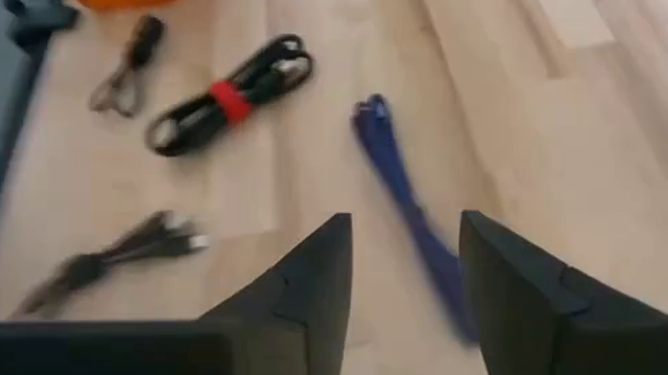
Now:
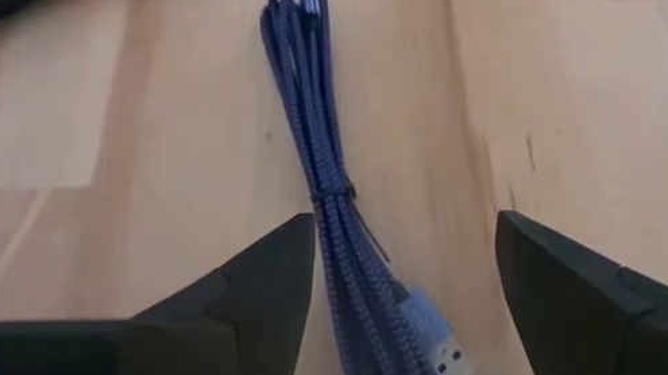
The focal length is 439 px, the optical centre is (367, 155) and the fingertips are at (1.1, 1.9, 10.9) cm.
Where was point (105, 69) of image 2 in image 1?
[268, 164]
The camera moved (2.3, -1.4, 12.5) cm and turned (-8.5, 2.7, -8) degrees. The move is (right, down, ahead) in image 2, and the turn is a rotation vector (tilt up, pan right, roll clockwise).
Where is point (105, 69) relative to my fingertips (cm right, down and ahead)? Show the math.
In image 1: (268, 164)
Lens distortion: small
Corrected for the turn = (268, 164) rotated by (8.5, -2.7, 8) degrees = (249, 83)
Shift in x = 249 - 105 = 144 px
Pixels from centre = 249 - 367 = -118 px
Depth = (focal length * move right - pixels from centre * move ahead) / shift = (439 * 2.3 - (-118) * 12.5) / 144 = (1009.7 - (-1475)) / 144 = 2484.7 / 144 = 17.3 cm
Right of the camera = (x - centre x) * depth / focal length = (105 - 367) * 17.3 / 439 = -10.3 cm
Down from the camera = (y - centre y) * depth / focal length = (69 - 155) * 17.3 / 439 = -3.4 cm
Offset = (right, down, depth) - fingertips = (-10.3, -3.4, 17.3) - (1.1, 1.9, 10.9) = (-11.4, -5.3, 6.4) cm
Between the fingers? no
